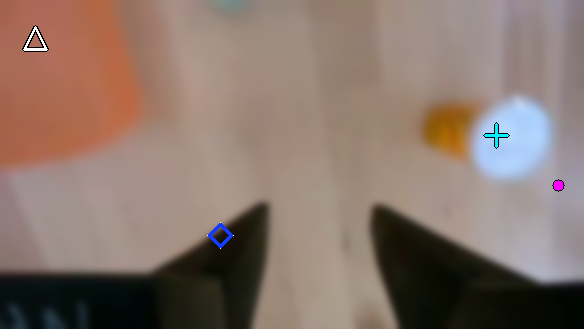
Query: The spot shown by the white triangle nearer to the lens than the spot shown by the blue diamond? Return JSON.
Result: {"answer": false}
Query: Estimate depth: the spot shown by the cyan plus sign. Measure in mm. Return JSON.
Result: {"answer_mm": 167}
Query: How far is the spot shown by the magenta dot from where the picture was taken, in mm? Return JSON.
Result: {"answer_mm": 254}
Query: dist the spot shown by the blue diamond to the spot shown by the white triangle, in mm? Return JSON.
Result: {"answer_mm": 219}
